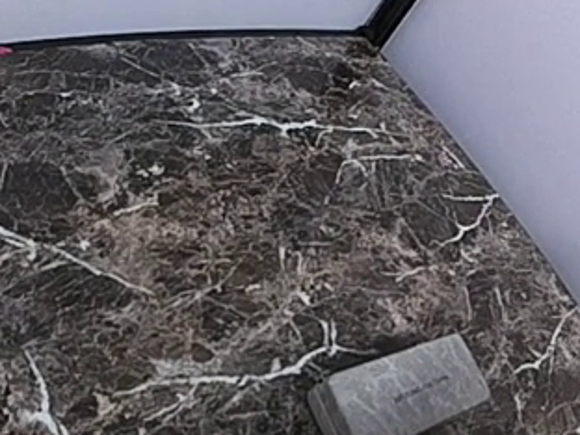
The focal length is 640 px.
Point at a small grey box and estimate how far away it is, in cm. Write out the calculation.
Location: (382, 402)
Edge pixels: (379, 359), (417, 434)
Size in the image = sqrt((417 - 379)**2 + (434 - 359)**2) = 84 px
Physical size ~ 6.3 cm
Depth = focal length * physical size / size in the image = 640 * 6.3 / 84 = 48.0 cm
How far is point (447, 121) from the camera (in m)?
0.871
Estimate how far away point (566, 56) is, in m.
0.697
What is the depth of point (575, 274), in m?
0.766
